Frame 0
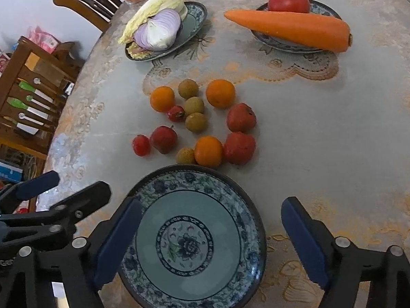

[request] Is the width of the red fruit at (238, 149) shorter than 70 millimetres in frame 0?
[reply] Yes
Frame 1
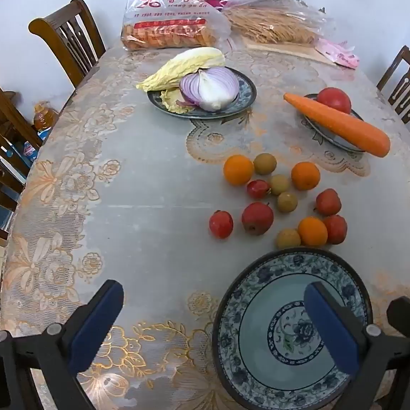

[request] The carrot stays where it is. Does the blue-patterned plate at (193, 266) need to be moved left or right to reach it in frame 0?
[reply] Right
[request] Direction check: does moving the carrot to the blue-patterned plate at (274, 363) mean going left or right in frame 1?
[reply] Left
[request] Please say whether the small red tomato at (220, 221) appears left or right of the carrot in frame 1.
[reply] Left
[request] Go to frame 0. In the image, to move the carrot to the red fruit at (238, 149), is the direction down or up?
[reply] Down
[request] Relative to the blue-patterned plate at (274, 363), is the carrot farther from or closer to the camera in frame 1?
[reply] Farther
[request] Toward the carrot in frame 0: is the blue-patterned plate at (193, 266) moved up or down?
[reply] Up
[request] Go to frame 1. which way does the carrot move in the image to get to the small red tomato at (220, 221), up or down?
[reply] Down
